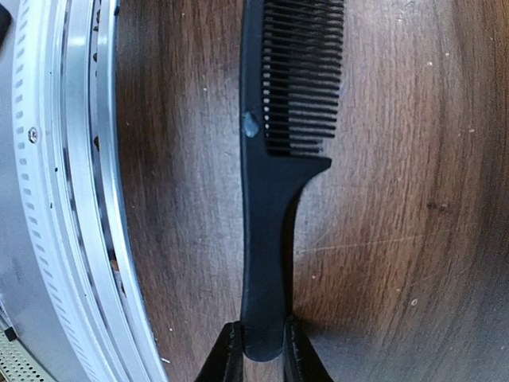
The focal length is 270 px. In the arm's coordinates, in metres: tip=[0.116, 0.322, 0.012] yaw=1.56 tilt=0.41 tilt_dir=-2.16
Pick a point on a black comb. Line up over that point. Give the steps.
Black comb: pixel (292, 37)
Going straight down, the gripper lands at: (262, 333)
Offset right in the image ≈ 0.012 m
Offset up in the image ≈ 0.099 m
Image right, in the arm's axes = (cos(yaw), sin(yaw)) = (cos(1.56), sin(1.56)) = (0.011, 1.000)
Image up, in the arm's axes = (-sin(yaw), cos(yaw)) = (-1.000, 0.011)
Move = offset right · image right + offset up · image up = 0.012 · (0.011, 1.000) + 0.099 · (-1.000, 0.011) = (-0.099, 0.013) m
Goal = tip + move = (0.116, 0.322) + (-0.099, 0.013) = (0.017, 0.335) m
Length of the move = √((-0.099)² + 0.013²) = 0.100 m
Lined up already (within 0.02 m)? 0.100 ≥ 0.02, so no
